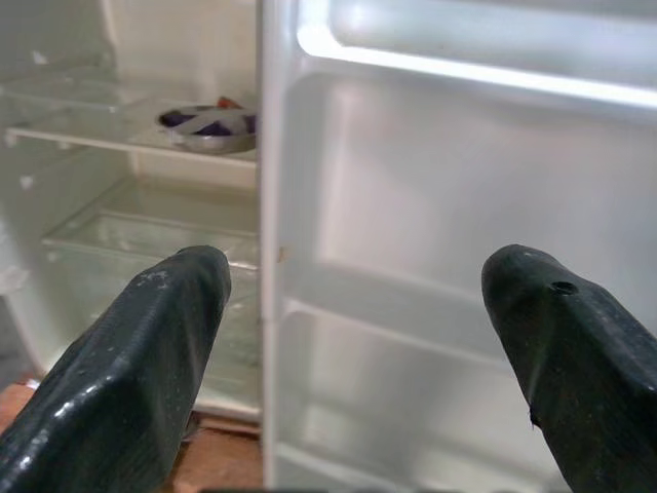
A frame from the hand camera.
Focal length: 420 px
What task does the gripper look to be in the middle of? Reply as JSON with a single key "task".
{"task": "opening or closing a fridge, or reaching into it"}
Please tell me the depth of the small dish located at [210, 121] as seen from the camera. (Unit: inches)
21.5 inches.
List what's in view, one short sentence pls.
An open fridge with mostly empty shelves, a purple and white dish on one shelf, the white inner side of the door, a bit of reddish-brown floor and two black gripper fingers.
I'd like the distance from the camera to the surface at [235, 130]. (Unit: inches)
21.3 inches.
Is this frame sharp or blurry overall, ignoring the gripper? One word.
Blurry
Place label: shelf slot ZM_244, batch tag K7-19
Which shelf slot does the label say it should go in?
Slot ZM_244
